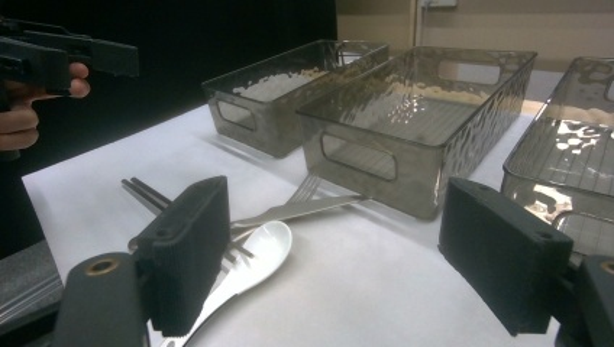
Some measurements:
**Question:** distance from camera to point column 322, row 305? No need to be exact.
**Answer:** 9 in.

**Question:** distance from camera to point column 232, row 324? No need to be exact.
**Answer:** 9 in.

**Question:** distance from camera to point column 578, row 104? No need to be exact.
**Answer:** 14 in.

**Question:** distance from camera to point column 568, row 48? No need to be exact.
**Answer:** 41 in.

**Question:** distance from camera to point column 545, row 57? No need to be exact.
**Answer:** 43 in.

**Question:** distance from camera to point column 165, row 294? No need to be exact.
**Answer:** 3 in.

